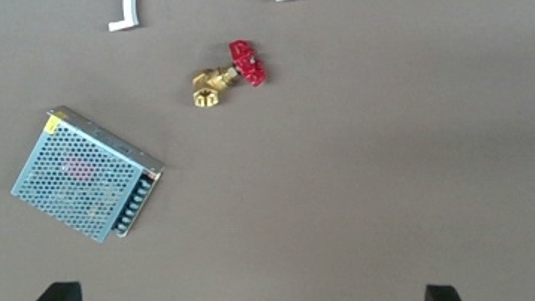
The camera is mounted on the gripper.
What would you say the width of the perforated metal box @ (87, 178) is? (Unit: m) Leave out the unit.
0.126
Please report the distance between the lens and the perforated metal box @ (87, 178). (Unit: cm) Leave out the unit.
60.3
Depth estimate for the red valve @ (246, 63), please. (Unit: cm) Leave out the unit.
57.0
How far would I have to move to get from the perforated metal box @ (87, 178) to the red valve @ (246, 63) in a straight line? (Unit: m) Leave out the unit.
0.209
